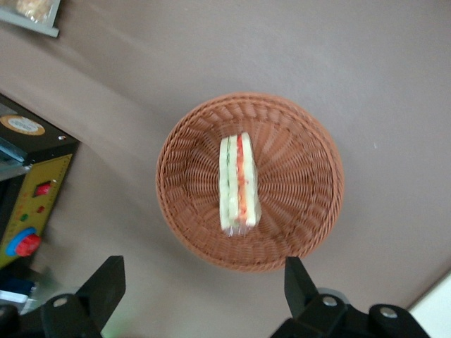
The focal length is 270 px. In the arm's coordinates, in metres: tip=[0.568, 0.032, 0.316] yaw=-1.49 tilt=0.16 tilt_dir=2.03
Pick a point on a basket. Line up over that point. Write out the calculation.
Basket: pixel (301, 179)
Going straight down, the gripper lands at: (242, 172)
Gap right in the image ≈ 0.091 m
Gap up in the image ≈ -0.024 m
Image right, in the arm's axes = (cos(yaw), sin(yaw)) = (cos(-1.49), sin(-1.49)) = (0.081, -0.997)
Image up, in the arm's axes = (-sin(yaw), cos(yaw)) = (0.997, 0.081)
Move = gap right × image right + gap up × image up = 0.091 × (0.081, -0.997) + (-0.024) × (0.997, 0.081) = (-0.017, -0.093) m
Target = tip + move = (0.568, 0.032) + (-0.017, -0.093) = (0.551, -0.061) m
Length of the move = √((-0.017)² + (-0.093)²) = 0.095 m
Already lined up (within 0.02 m)? 0.095 ≥ 0.02, so no
